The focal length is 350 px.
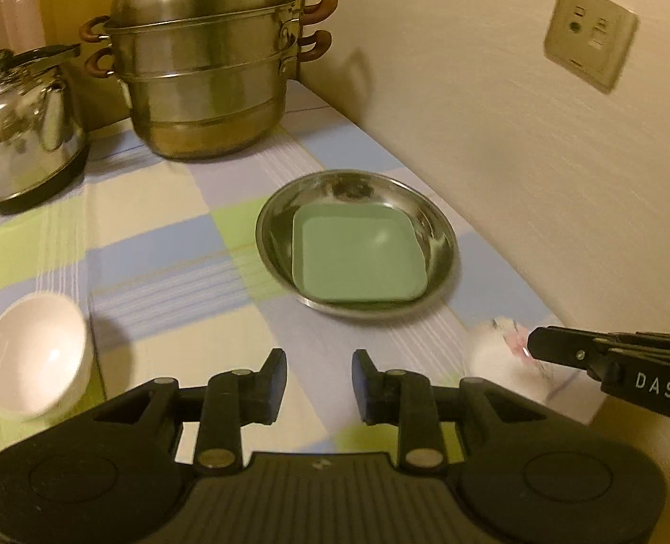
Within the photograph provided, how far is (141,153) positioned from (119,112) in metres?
0.168

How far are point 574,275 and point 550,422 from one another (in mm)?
349

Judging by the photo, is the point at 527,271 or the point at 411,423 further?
the point at 527,271

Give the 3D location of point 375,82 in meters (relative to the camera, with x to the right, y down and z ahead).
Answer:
(0.069, -0.308, 0.517)

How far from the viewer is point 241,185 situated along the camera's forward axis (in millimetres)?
452

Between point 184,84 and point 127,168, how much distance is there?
6.85 inches

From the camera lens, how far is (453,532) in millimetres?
41

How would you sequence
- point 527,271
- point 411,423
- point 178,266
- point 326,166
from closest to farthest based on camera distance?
point 411,423
point 178,266
point 527,271
point 326,166

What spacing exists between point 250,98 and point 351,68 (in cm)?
22.6

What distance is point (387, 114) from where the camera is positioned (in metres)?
0.526

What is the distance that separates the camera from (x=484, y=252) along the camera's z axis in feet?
1.367

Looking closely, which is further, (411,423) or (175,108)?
(175,108)

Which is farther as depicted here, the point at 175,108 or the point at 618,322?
the point at 175,108

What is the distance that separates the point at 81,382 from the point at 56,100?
0.349 m

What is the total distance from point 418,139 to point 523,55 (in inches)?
8.72

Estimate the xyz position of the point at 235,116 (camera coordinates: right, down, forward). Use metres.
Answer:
(-0.134, -0.212, 0.436)

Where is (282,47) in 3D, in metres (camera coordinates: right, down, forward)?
(-0.070, -0.312, 0.416)

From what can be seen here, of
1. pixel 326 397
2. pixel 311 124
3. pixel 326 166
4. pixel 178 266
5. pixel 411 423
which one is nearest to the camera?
pixel 411 423

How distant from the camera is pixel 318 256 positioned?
0.380 meters

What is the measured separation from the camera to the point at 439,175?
1.578 ft

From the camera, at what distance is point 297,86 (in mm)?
678

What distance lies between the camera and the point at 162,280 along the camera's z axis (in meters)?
0.343

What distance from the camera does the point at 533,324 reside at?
354 mm
